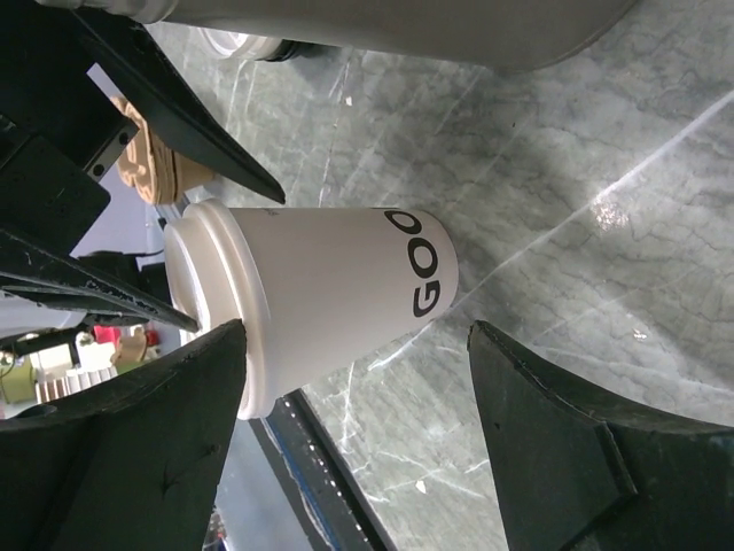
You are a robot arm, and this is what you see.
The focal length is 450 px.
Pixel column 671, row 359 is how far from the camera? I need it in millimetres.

152

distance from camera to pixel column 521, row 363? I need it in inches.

4.1

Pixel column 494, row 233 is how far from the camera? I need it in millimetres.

203

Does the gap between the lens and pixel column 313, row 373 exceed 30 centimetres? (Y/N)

N

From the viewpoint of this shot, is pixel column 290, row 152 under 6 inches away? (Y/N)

N

